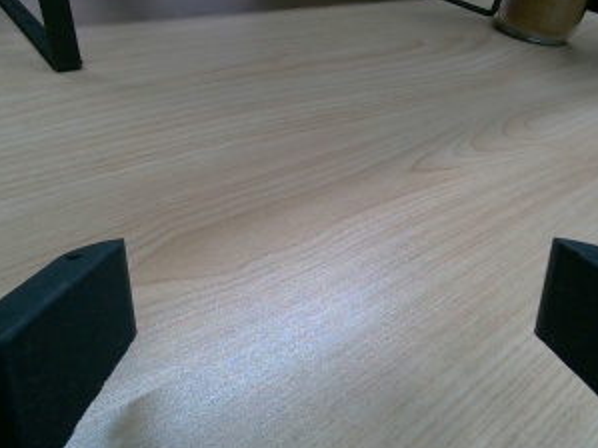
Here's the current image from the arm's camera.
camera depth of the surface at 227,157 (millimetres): 246
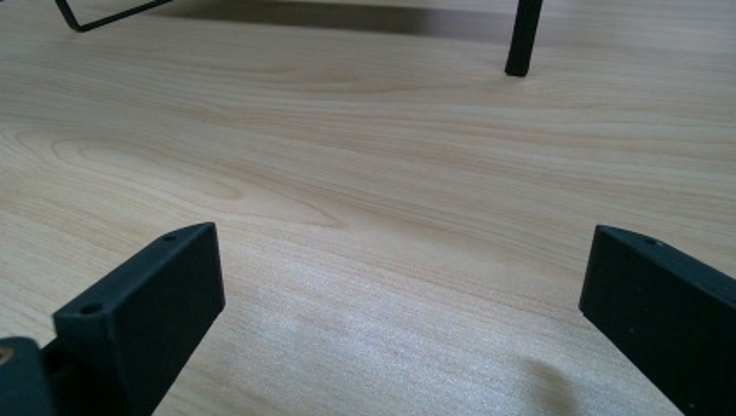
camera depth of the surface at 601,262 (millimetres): 91
